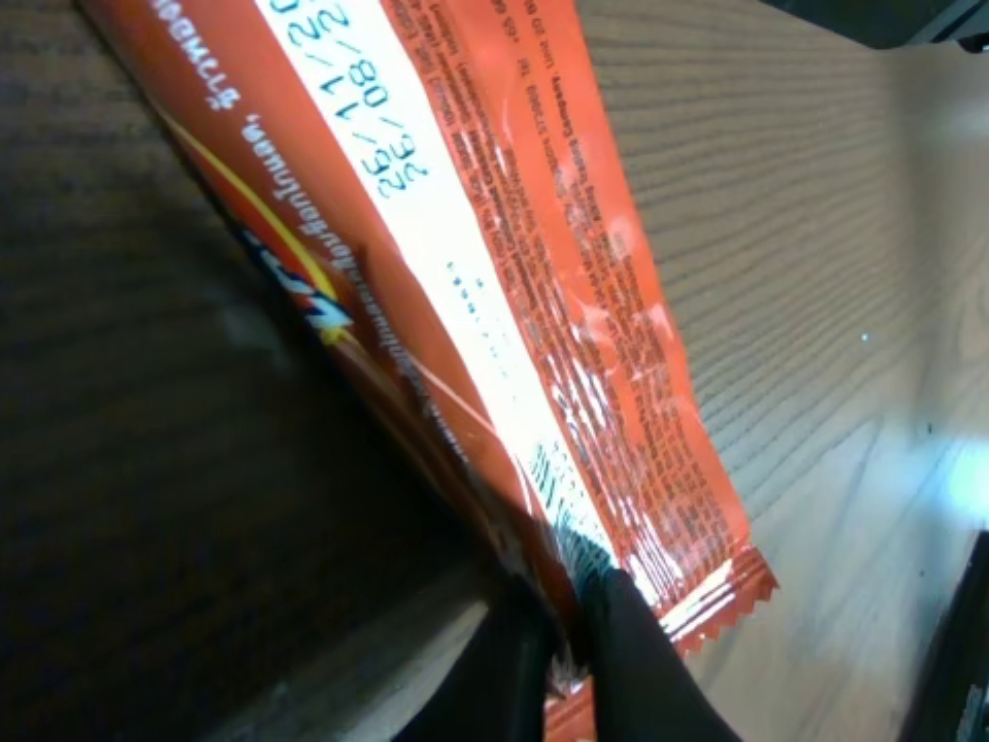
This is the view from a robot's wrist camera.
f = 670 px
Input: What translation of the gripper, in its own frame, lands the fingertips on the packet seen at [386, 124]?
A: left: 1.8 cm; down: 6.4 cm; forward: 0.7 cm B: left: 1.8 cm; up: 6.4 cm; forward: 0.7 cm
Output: B
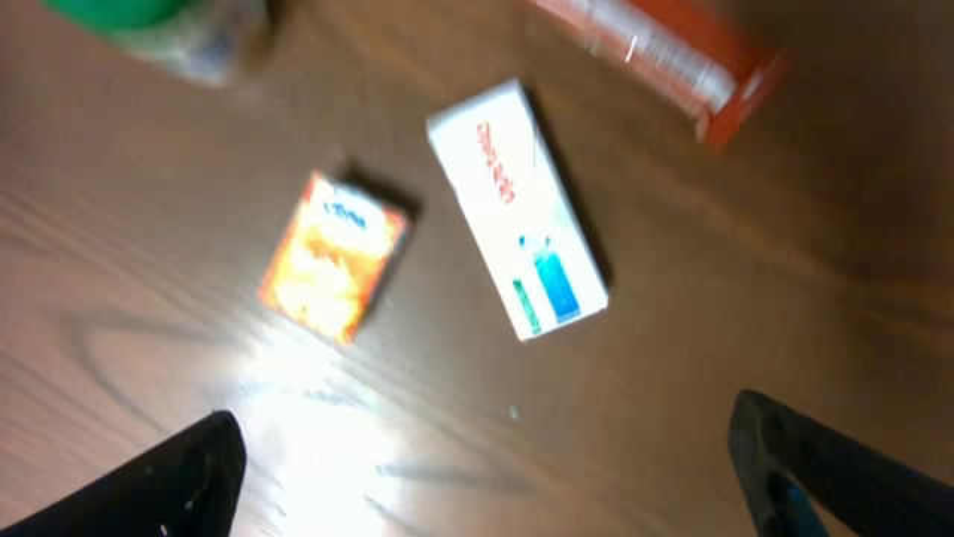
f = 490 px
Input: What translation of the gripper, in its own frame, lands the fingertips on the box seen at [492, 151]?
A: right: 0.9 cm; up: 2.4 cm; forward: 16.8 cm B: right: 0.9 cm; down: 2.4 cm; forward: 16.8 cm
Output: A
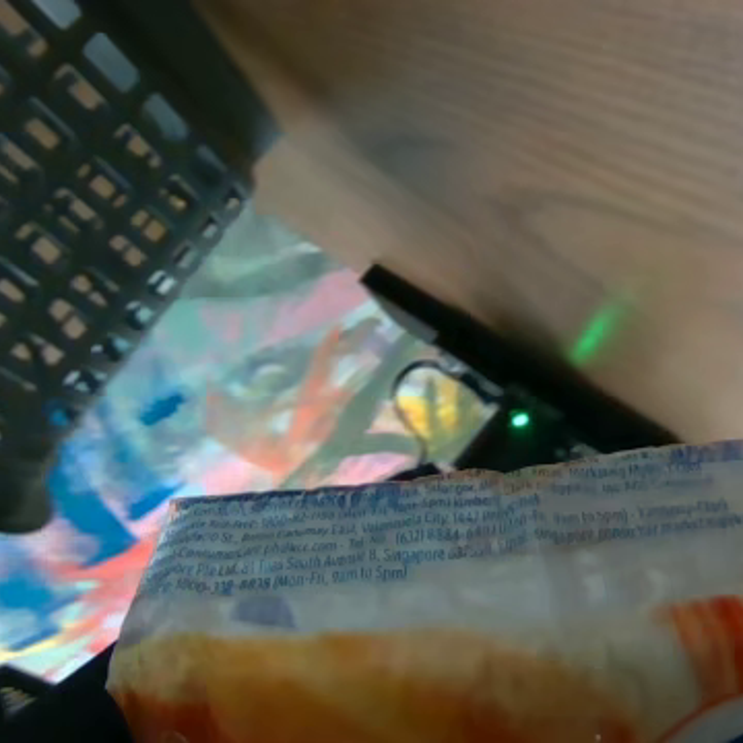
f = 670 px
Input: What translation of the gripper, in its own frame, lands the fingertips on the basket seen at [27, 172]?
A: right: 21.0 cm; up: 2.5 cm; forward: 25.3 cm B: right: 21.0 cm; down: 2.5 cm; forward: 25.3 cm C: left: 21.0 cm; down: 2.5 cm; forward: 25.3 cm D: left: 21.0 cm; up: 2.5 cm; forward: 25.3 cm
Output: D
